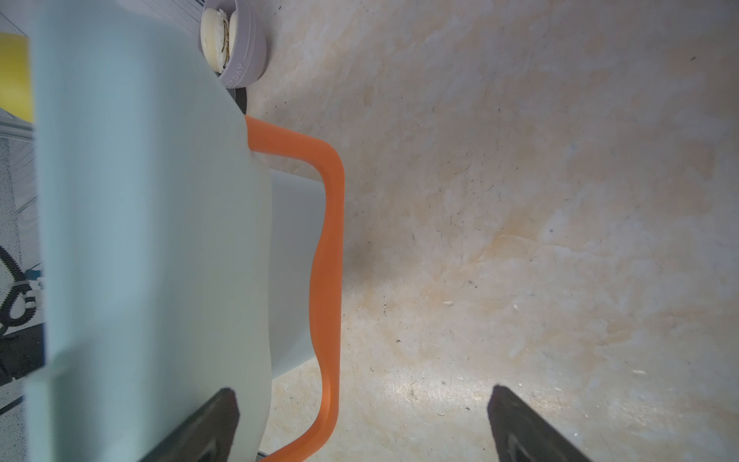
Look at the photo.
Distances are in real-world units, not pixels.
Input: distance pixel [423, 134] and pixel [567, 165]
A rough figure will do.
Output: 12 cm.
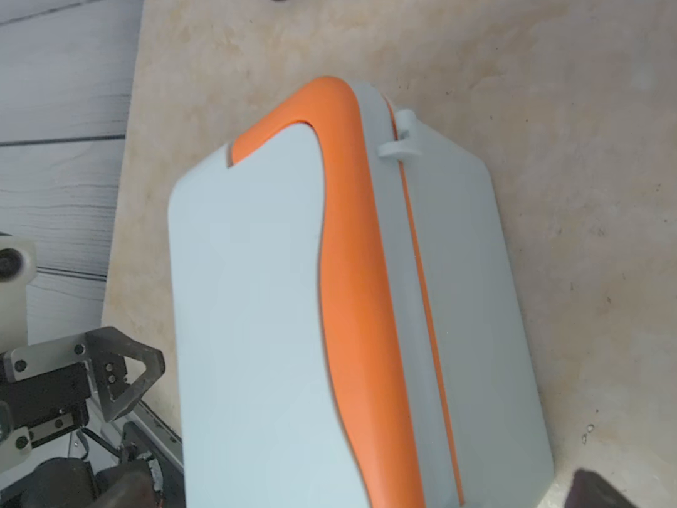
Input: distance pixel [274, 352] and pixel [415, 231]
A rough figure will do.
Output: 8 cm.
